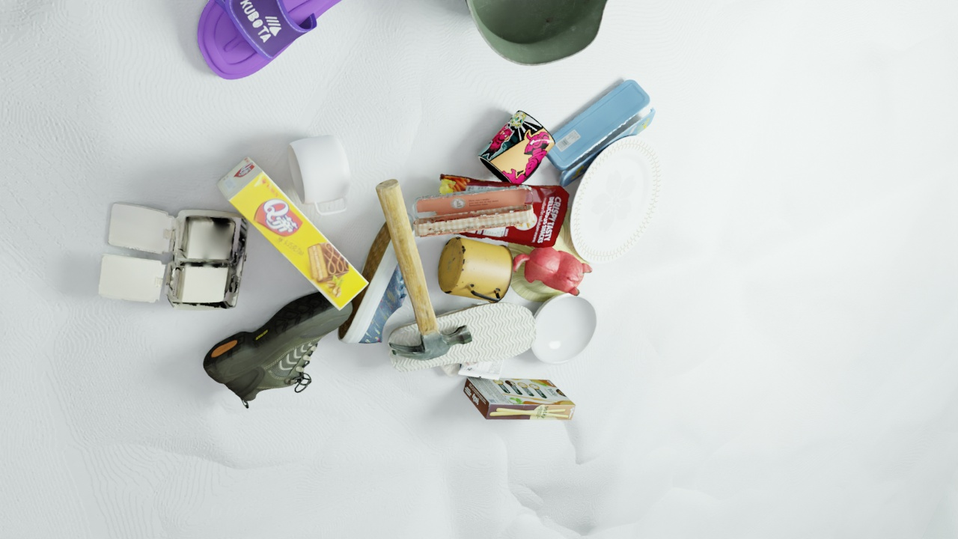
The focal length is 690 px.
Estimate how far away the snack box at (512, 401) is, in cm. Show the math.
Endpoints: (468, 398), (571, 400)
Physical size ≈ 19.1 cm
Size in the image = √((571 − 468)² + (400 − 398)²) = 103 px
Depth = focal length × physical size / size in the image = 690 × 19.1 / 103 = 128.0 cm
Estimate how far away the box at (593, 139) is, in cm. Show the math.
Endpoints: (552, 164), (647, 94)
Physical size ≈ 20.6 cm
Size in the image = √((647 − 552)² + (164 − 94)²) = 118 px
Depth = focal length × physical size / size in the image = 690 × 20.6 / 118 = 120.5 cm
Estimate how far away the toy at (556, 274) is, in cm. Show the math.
Endpoints: (513, 259), (583, 278)
Physical size ≈ 12.3 cm
Size in the image = √((583 − 513)² + (278 − 259)²) = 73 px
Depth = focal length × physical size / size in the image = 690 × 12.3 / 73 = 116.3 cm
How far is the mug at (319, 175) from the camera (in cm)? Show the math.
Endpoints: (320, 135), (320, 215)
Physical size ≈ 11.3 cm
Size in the image = 215 − 135 = 80 px
Depth = focal length × physical size / size in the image = 690 × 11.3 / 80 = 97.5 cm
